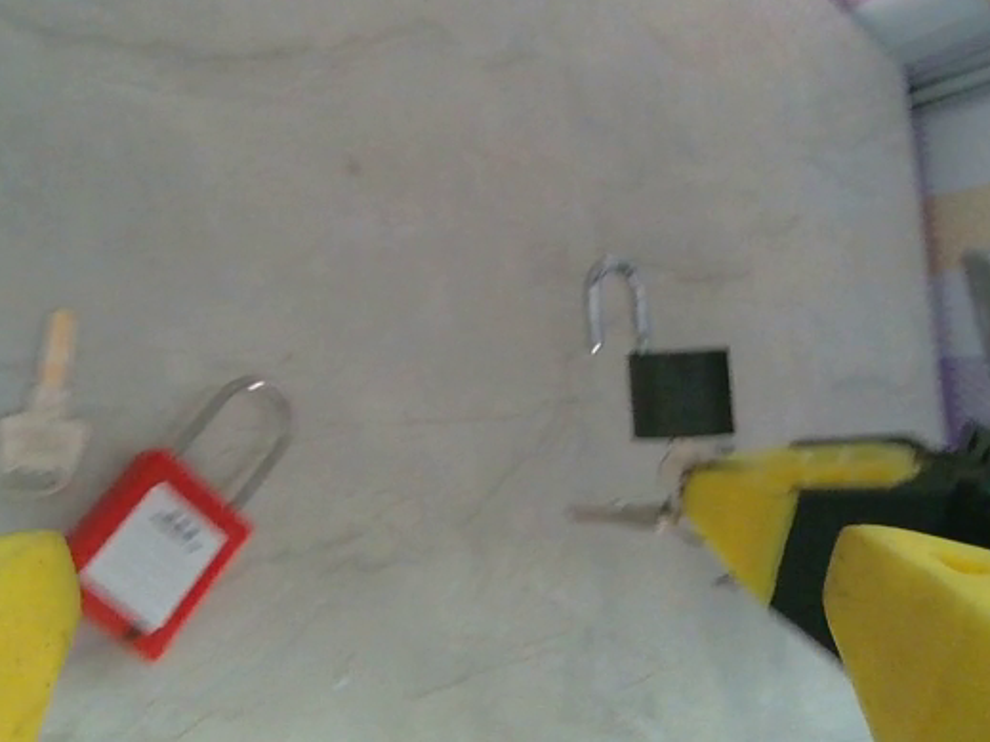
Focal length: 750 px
How wide do my fingers need to spread to hold the padlock seen at (155, 542), in metres? Reply in plain English. The padlock seen at (155, 542): about 0.040 metres.
wondering how long the padlock seen at (155, 542) is
[metres] Reply in plain English. Somewhere around 0.090 metres.
